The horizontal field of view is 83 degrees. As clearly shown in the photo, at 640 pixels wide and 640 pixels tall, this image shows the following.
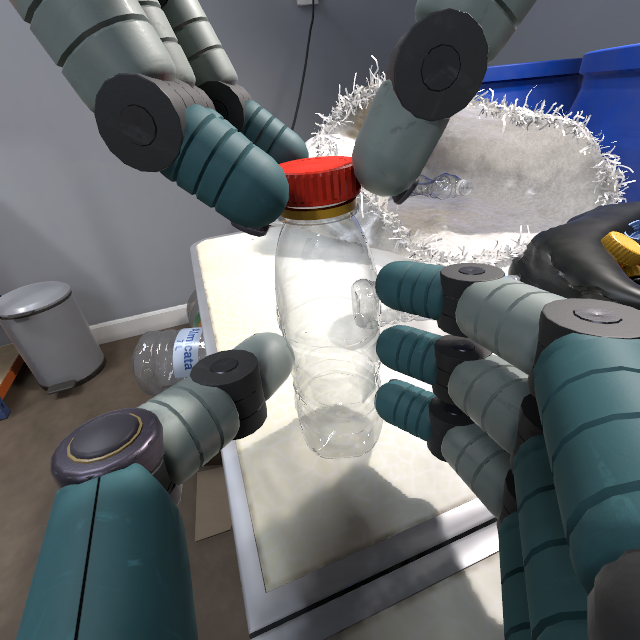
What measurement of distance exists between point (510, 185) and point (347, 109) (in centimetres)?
37.0

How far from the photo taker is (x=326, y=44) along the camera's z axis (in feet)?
4.692

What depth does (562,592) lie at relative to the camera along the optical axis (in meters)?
0.077

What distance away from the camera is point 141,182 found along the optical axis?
1.437 meters

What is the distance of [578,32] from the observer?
1.149 m

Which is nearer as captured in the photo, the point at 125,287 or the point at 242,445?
the point at 242,445

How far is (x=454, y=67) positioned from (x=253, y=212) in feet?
0.272

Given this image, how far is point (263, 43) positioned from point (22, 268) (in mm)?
1297

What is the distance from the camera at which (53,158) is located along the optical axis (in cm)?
130.7

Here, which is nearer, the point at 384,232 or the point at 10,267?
the point at 384,232

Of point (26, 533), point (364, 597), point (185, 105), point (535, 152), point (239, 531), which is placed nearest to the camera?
point (185, 105)

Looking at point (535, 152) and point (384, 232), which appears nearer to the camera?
point (384, 232)

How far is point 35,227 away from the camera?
4.551ft

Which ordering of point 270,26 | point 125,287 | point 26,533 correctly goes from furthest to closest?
point 125,287
point 270,26
point 26,533

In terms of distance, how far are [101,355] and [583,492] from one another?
175.5cm

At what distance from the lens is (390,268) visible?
0.571ft

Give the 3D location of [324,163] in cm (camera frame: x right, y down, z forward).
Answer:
(0.2, -7.0, 15.9)

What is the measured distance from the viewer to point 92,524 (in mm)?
92

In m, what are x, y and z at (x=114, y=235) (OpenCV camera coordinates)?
(-0.859, -0.353, 1.494)

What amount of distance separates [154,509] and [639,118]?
2.469 ft

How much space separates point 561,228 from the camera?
1.085 feet

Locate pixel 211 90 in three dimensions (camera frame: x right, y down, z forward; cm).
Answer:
(-4.9, -10.4, 16.1)

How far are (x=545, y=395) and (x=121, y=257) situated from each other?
1.741 meters
